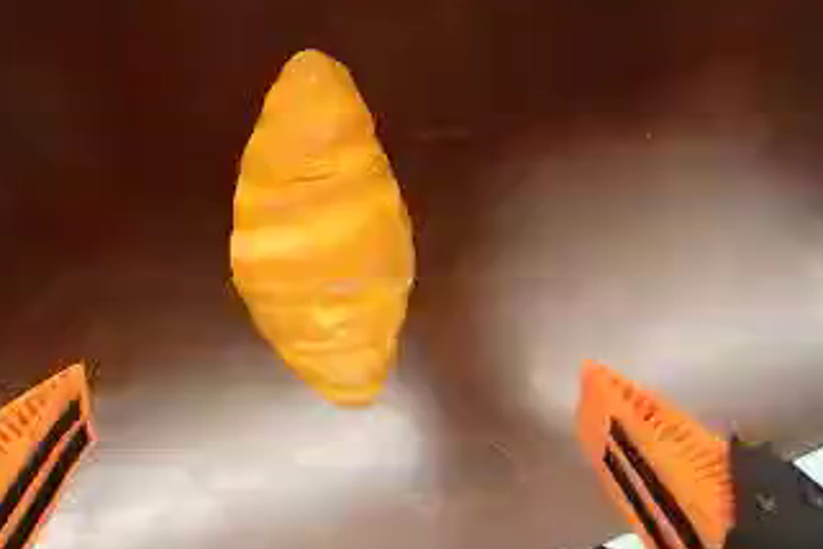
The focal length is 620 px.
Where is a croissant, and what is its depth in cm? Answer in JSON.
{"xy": [319, 219], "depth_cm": 20.9}
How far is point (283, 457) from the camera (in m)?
0.280
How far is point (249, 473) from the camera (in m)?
0.278
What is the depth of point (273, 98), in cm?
21.3
